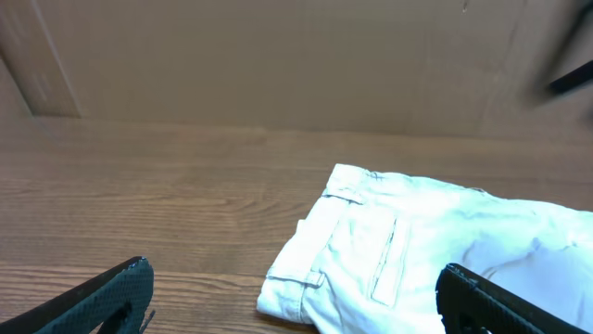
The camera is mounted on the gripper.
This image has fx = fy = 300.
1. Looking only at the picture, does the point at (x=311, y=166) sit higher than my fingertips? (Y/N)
Y
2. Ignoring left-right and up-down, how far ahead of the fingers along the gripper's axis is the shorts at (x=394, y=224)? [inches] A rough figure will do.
8
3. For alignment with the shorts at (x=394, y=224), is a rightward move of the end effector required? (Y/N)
Y
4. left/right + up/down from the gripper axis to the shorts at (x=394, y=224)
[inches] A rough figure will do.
right: 4 and down: 5
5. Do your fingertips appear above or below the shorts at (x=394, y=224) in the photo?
below
